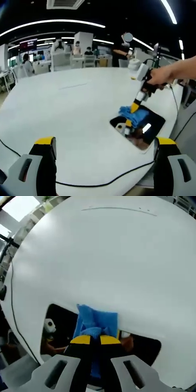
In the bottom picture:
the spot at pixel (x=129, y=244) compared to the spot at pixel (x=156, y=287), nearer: The spot at pixel (x=156, y=287)
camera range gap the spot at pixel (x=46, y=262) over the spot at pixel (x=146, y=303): 0.068 meters
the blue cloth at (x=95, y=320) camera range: 0.117 meters
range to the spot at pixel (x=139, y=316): 0.125 meters
